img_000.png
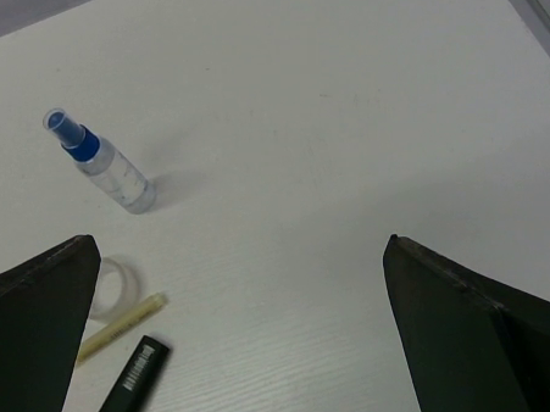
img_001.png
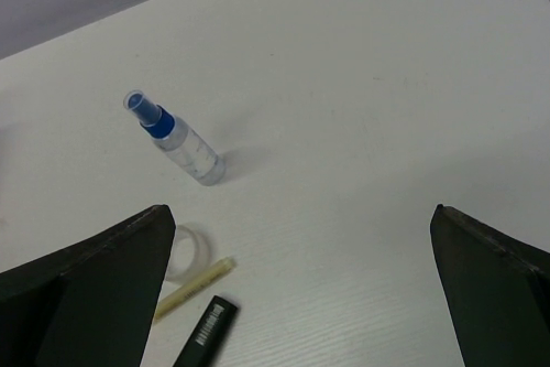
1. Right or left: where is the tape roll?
left
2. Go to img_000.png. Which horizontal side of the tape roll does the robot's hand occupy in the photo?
right
